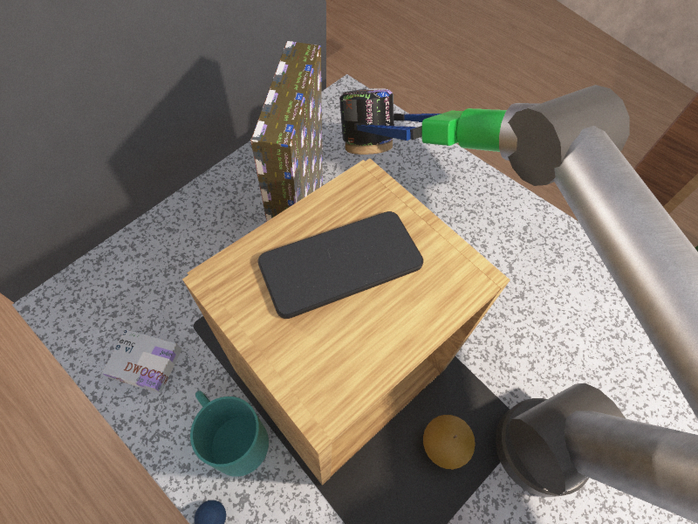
How far does the jar at (366, 113) lie from the point of view of this shot? Write numbers in words. seventy-three centimetres
How far does the phone at (338, 264) sit from the jar at (366, 113)? Write numbers in words. thirty-seven centimetres
Which is the closer of the two, the point at (374, 354) or the box at (290, 130)? the point at (374, 354)
If I drew a straight line from the point at (354, 439) to the mug at (229, 435), how long would it be? Write numbers in words. eighteen centimetres
